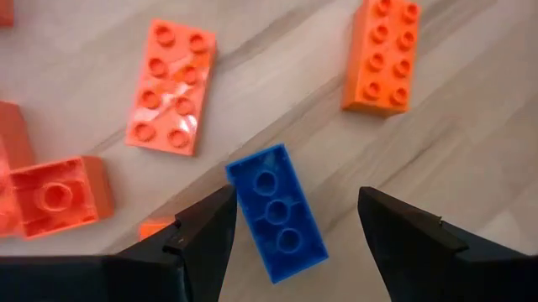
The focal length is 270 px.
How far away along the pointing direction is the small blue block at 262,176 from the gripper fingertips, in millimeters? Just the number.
31
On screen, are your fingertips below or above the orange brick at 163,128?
below
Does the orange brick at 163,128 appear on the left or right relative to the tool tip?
left
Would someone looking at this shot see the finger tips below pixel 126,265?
no
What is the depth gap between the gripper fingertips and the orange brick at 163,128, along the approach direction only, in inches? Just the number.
1.3
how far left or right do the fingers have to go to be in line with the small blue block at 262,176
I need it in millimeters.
15 left
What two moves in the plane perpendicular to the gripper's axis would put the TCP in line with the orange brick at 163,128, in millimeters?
64 left, then 21 up
